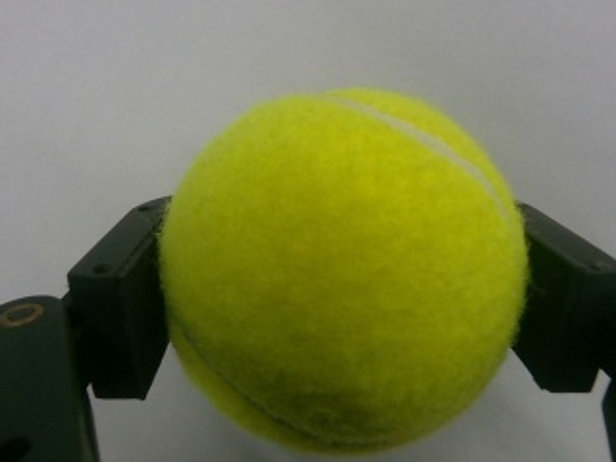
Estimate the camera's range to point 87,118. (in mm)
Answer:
134 mm
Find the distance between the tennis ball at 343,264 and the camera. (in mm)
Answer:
57 mm
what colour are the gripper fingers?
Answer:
black
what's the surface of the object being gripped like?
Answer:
fuzzy felt with a curved seam line
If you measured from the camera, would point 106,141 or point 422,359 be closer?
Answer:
Point 422,359
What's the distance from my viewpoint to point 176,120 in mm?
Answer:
134 mm
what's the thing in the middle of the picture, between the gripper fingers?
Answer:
a tennis ball
